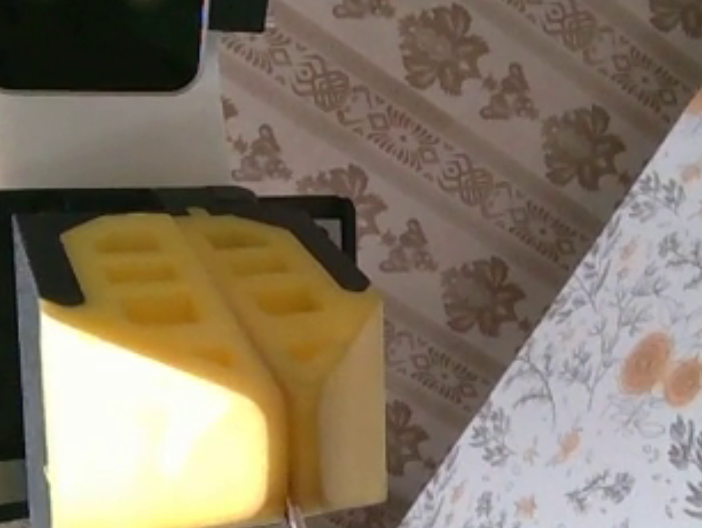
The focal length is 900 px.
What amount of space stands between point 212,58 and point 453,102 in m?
0.530

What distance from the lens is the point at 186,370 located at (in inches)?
4.24

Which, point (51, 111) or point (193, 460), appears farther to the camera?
point (51, 111)

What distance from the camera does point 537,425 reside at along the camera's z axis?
22.65 inches

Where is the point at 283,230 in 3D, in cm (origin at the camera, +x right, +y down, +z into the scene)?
(-1.2, -0.6, 15.6)

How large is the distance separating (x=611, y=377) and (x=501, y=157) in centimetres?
22.9

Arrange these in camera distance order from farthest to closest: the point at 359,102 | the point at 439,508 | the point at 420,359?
1. the point at 420,359
2. the point at 359,102
3. the point at 439,508

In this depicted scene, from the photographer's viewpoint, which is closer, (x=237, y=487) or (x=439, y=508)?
(x=237, y=487)

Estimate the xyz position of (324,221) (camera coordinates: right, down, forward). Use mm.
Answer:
(-6, -9, 203)

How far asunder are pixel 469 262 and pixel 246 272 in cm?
58.5

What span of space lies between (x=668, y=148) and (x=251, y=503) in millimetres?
573

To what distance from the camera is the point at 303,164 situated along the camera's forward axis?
68.2 cm

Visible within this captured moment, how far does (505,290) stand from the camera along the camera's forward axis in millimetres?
725

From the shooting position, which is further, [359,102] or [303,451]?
[359,102]

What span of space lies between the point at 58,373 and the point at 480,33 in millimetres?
610

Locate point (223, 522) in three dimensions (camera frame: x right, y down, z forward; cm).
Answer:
(-1.6, 3.1, 10.8)

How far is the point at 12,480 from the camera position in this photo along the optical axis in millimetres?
174

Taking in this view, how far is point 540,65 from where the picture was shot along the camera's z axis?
0.690 meters

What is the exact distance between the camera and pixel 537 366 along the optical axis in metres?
0.617

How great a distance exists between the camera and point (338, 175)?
68.7cm

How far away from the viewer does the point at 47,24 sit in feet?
0.520

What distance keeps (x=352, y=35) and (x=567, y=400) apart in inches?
12.07

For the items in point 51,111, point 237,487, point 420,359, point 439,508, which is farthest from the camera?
point 420,359
